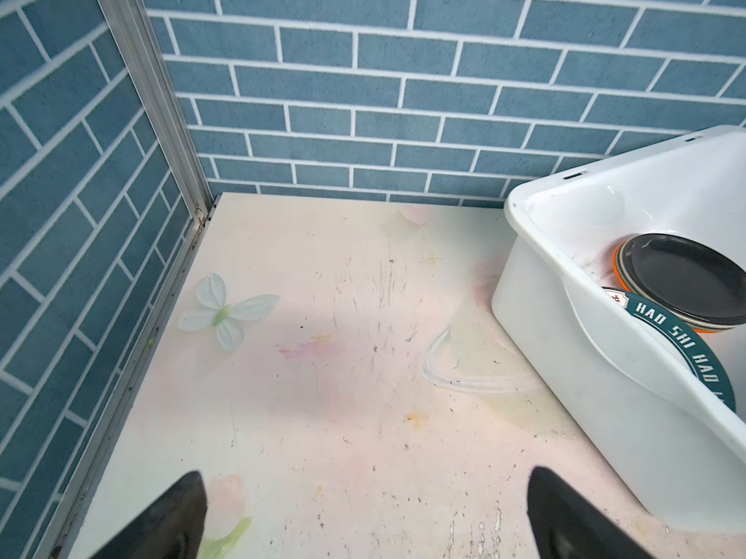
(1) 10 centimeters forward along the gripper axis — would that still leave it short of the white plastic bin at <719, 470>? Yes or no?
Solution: No
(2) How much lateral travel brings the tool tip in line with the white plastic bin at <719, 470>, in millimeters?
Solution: Best guess: 240 millimeters right.
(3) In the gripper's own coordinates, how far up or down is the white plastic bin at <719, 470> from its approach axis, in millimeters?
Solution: The gripper should go 108 millimeters down.
